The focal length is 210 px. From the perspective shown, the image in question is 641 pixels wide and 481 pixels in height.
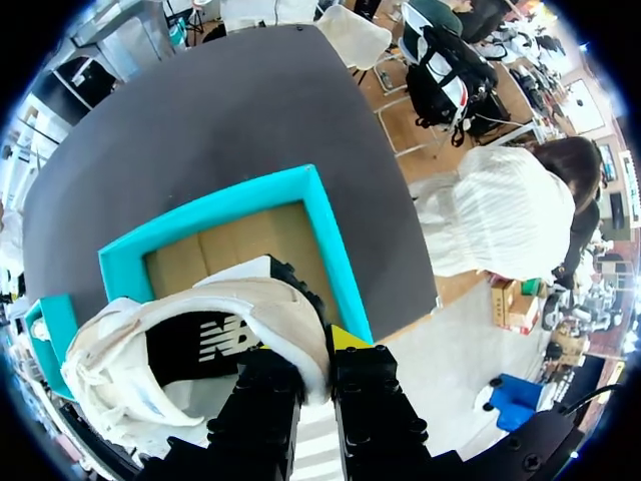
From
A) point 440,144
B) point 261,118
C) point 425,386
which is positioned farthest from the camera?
point 425,386

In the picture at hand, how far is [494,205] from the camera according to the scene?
1.358 feet

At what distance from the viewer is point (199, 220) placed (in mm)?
300

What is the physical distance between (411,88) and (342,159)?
3.146ft

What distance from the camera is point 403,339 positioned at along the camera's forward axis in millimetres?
1244

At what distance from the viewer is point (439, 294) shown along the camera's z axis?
131.7 cm

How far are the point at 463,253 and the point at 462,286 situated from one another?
1.056m

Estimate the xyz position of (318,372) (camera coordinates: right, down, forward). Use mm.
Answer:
(0, 55, 81)

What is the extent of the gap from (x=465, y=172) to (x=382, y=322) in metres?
0.529

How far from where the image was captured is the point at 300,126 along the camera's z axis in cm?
40.5

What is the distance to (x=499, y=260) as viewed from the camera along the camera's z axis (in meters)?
0.452

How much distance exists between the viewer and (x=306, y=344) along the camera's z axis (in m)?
0.084

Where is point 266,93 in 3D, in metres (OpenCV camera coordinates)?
(-0.121, -0.358, 0.395)

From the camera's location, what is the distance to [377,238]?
1.383ft

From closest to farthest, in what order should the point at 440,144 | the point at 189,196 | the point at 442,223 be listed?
1. the point at 189,196
2. the point at 442,223
3. the point at 440,144

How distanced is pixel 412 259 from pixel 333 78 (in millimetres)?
492

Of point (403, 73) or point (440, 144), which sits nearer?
point (440, 144)

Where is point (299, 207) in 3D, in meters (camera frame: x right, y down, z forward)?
(-0.034, -0.070, 0.389)

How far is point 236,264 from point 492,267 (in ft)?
2.271

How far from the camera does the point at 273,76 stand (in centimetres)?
40.0

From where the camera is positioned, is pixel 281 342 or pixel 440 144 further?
pixel 440 144

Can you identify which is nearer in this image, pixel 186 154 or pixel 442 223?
pixel 186 154

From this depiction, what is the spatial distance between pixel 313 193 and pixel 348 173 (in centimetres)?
16.6
